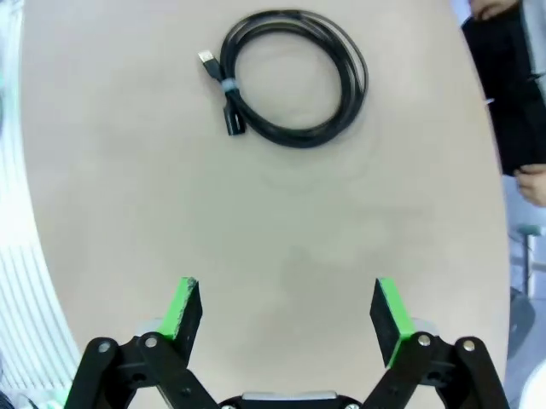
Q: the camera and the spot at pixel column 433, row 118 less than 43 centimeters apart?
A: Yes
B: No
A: A: Yes
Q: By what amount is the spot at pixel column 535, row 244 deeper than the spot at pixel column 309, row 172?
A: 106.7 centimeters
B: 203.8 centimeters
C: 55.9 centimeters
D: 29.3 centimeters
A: A: 106.7 centimeters
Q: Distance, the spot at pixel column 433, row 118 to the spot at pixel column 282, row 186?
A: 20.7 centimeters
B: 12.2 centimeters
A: A: 20.7 centimeters
